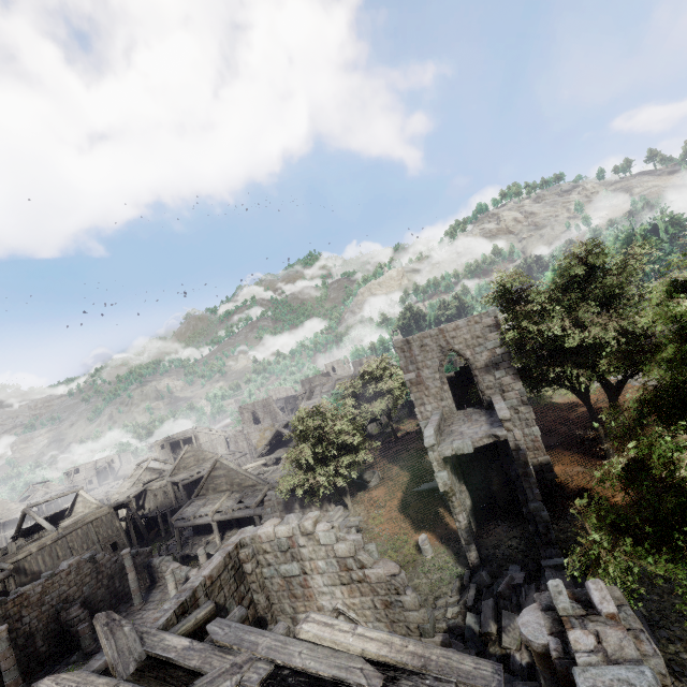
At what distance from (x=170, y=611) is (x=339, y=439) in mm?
12393

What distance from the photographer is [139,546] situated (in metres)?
36.1

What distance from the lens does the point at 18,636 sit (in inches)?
787

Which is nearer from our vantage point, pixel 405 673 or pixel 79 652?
pixel 405 673

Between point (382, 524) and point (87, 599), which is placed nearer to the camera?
point (382, 524)

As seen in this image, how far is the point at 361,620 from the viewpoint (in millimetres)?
10680

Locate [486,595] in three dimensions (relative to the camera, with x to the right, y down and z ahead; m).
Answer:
(5.53, 9.71, 13.25)

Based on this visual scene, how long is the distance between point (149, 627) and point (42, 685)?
80.4 inches

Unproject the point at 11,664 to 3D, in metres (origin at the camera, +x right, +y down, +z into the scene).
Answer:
(-16.99, 16.44, 17.56)

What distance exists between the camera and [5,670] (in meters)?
17.4

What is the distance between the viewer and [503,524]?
1742cm

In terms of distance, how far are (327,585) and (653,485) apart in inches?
631

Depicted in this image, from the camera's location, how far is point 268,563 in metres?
11.8

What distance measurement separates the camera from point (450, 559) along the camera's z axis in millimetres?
16500

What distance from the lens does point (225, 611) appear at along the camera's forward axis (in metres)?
10.4

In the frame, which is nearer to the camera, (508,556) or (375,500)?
(508,556)

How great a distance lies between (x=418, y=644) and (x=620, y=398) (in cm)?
2513

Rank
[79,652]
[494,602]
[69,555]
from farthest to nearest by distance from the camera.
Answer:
[69,555], [79,652], [494,602]

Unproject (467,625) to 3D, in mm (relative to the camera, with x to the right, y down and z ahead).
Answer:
(4458, 10132, 12352)

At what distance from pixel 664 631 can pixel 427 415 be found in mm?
11950

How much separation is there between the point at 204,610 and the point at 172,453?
214ft

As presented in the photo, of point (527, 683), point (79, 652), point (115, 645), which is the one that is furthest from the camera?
point (79, 652)

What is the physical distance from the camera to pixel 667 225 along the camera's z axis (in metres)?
45.4
